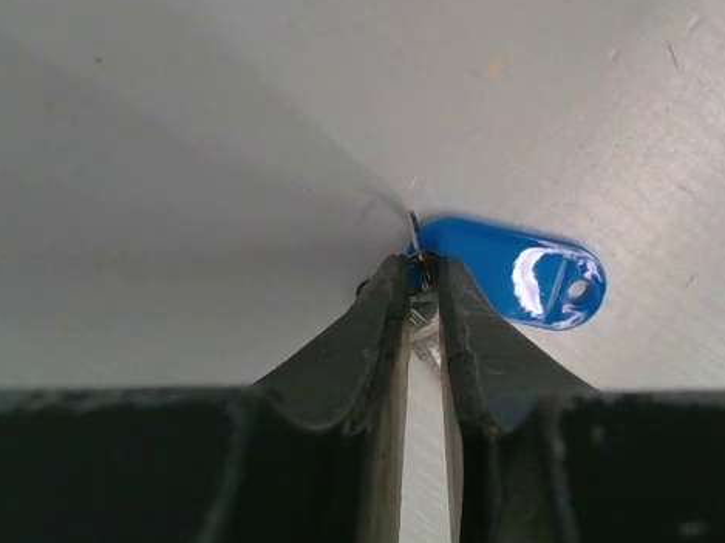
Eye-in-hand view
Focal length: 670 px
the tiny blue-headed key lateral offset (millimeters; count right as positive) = +28
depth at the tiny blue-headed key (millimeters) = 159
